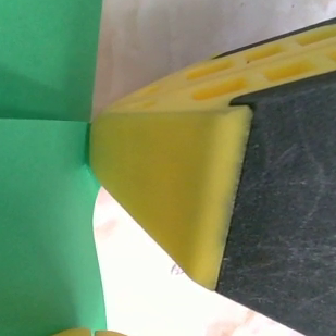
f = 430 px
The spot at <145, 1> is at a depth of 4.5 in.
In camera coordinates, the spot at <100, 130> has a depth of 3.8 in.
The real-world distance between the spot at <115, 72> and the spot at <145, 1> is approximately 0.8 in.
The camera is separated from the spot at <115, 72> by 4.4 in.
